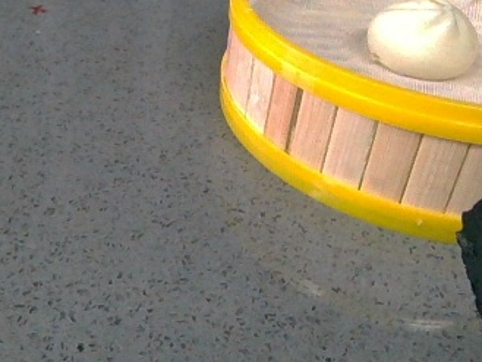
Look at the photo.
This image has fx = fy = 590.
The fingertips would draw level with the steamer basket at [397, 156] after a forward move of 121 mm.
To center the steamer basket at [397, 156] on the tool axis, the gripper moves 90 mm right and 70 mm down.
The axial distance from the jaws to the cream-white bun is 207 mm.
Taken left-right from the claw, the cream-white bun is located 130 mm right.
